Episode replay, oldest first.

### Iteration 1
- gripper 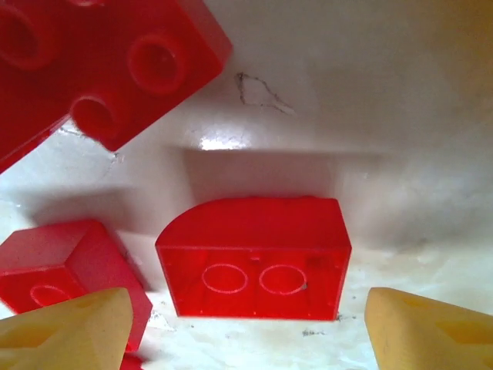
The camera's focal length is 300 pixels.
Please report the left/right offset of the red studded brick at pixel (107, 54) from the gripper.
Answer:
2.4 cm to the left.
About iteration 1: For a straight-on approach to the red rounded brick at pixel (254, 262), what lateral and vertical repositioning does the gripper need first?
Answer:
0.1 cm to the right; 2.1 cm up.

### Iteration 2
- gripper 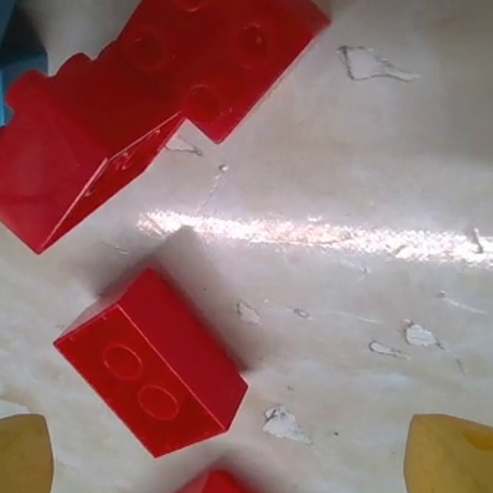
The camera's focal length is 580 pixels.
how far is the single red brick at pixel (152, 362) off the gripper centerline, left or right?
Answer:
2.1 cm to the left.

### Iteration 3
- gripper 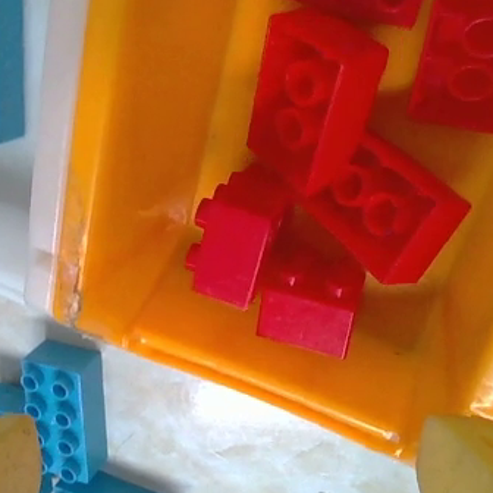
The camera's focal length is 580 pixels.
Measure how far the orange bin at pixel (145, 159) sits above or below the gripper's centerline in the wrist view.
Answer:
1.6 cm up.
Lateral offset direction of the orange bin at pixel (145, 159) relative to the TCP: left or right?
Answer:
Left.
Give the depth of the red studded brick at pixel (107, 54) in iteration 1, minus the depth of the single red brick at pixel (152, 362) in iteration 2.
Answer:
-10.9 cm.
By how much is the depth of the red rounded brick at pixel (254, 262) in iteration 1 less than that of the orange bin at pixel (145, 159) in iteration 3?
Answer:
9.1 cm.
